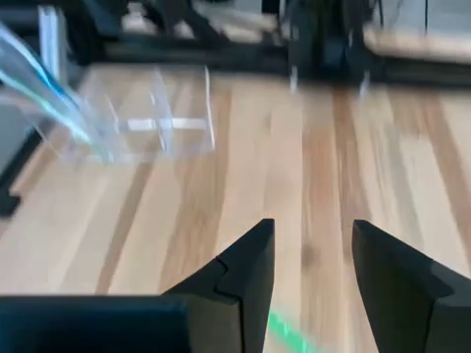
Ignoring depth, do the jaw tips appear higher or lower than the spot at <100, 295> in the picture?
Higher
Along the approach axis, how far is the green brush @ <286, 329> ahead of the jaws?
About 11.6 centimeters
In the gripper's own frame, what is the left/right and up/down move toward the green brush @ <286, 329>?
0.8 centimeters to the left and 16.5 centimeters down
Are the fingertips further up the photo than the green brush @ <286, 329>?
Yes
